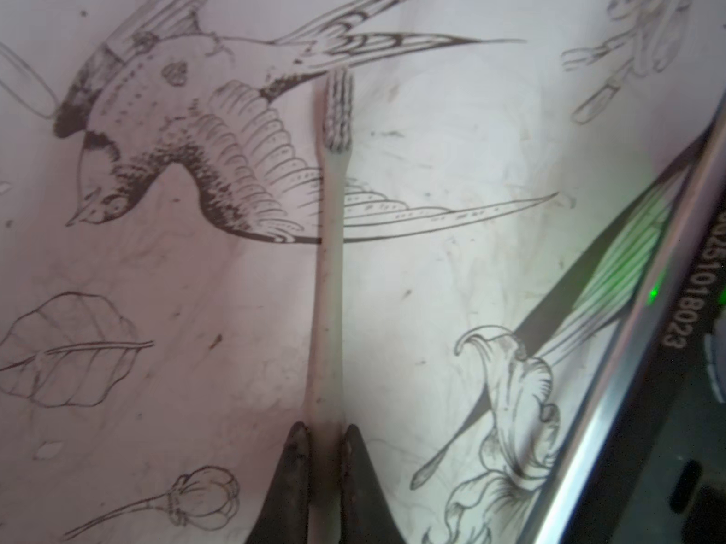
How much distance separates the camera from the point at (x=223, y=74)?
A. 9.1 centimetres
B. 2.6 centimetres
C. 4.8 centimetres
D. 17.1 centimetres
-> A
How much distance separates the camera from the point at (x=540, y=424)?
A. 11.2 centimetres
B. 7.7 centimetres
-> A
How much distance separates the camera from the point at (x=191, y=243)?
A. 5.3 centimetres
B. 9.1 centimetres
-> B
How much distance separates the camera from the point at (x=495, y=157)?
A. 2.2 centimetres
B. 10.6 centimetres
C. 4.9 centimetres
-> B
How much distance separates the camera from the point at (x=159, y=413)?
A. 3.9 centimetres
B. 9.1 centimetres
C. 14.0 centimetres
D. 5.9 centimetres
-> B
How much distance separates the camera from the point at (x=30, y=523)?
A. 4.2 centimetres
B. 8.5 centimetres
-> B
